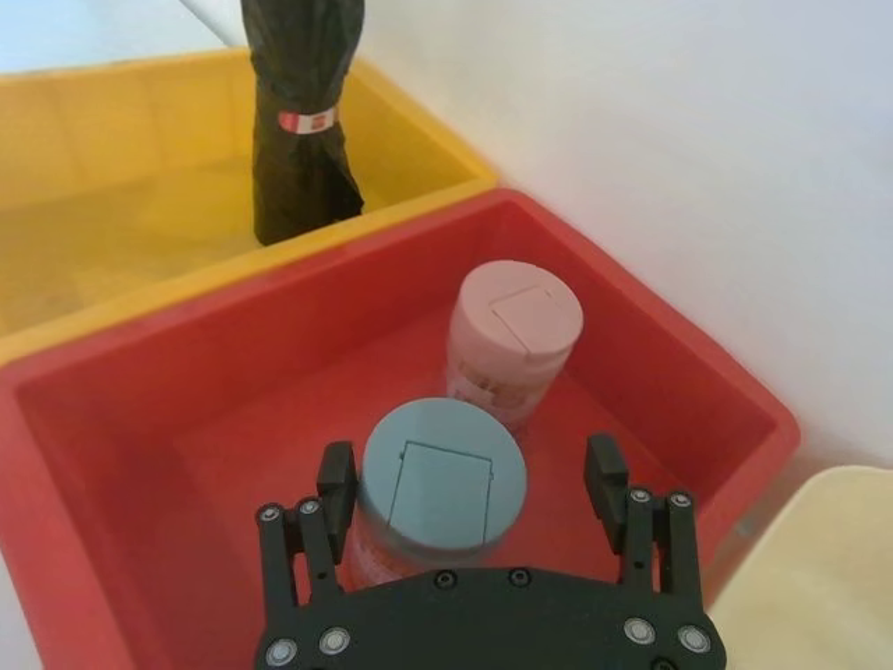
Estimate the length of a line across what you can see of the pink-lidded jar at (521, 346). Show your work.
True span ≈ 4.6 cm
Opposite edges: (454, 311), (562, 367)
Span in the image = √((562 − 454)² + (367 − 311)²) = 122 px
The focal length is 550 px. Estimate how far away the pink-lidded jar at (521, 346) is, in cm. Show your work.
Distance = focal length × true span ÷ span in the image = 550 × 4.6 ÷ 122 = 20.7 cm
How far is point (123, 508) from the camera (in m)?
0.211
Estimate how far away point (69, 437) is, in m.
0.186
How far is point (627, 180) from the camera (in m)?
0.248
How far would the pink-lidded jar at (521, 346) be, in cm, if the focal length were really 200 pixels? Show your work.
Distance = focal length × true span ÷ span in the image = 200 × 4.6 ÷ 122 = 7.5 cm
